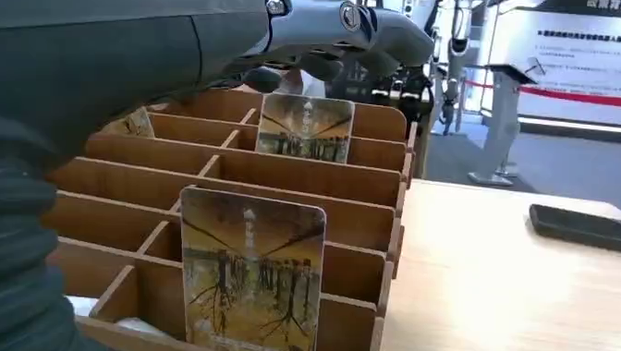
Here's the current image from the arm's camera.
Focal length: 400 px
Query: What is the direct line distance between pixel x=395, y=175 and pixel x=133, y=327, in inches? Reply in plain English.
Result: As the crow flies, pixel x=395, y=175 to pixel x=133, y=327 is 5.0 inches.
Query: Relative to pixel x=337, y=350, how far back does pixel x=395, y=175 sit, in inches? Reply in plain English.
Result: The range offset of pixel x=395, y=175 beyond pixel x=337, y=350 is 1.9 inches.
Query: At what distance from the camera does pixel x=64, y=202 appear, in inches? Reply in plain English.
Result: The depth at pixel x=64, y=202 is 7.3 inches.
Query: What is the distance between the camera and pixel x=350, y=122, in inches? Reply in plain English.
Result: The camera sees pixel x=350, y=122 at a depth of 8.3 inches.
